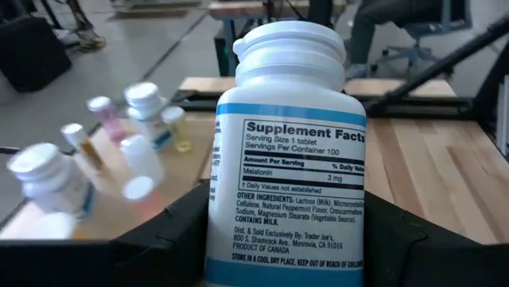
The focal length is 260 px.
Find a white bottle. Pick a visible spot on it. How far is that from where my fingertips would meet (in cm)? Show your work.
Where the fingertips would meet: at (280, 190), depth ≈ 11.0 cm
White bottle: at (290, 151), depth ≈ 6.8 cm
Ahead = object depth - fingertip depth = 6.8 - 11.0 = -4.2 cm
Right of the fingertips ≈ -0.1 cm
Down from the fingertips ≈ -1.7 cm
Straight-line distance = √(ahead² + right² + down²) = √((-4.2)² + (-0.1)² + (-1.7)²) = 4.5 cm
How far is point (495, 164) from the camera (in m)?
0.480
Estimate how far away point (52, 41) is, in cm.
293.2
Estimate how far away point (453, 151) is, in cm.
51.3
